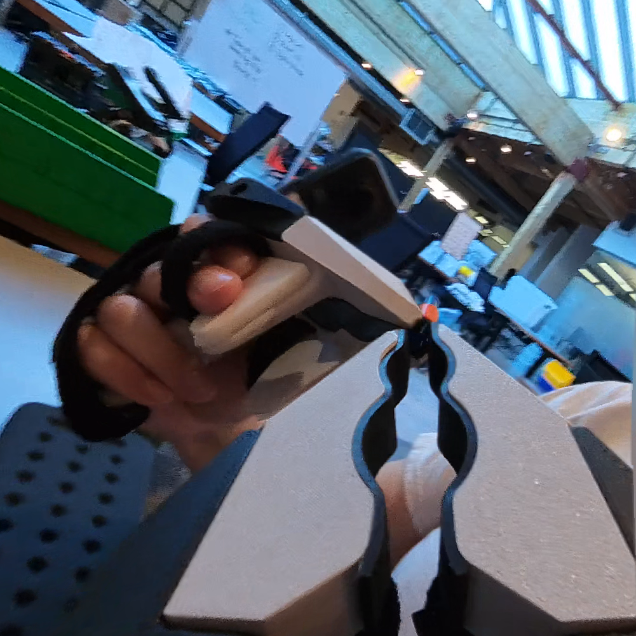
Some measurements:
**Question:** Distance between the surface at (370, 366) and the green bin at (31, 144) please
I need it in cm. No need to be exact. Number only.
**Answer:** 68

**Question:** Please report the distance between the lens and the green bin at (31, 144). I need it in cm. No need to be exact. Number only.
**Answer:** 68

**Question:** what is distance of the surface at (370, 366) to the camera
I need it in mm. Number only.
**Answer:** 114

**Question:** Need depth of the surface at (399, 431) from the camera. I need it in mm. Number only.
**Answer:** 2769

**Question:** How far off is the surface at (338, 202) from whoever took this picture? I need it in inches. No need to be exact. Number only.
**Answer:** 11

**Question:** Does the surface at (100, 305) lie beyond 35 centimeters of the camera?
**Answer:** Nope

